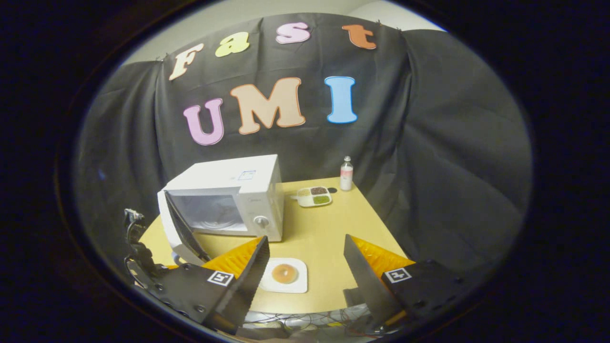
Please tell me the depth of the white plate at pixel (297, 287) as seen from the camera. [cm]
31.8 centimetres
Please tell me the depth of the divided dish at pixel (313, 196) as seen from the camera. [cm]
74.5 centimetres
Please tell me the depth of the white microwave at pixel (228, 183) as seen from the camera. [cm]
42.5 centimetres
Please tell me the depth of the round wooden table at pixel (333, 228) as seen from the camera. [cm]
54.4 centimetres
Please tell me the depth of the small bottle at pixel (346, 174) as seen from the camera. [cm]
73.2 centimetres
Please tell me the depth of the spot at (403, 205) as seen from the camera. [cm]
85.8 centimetres
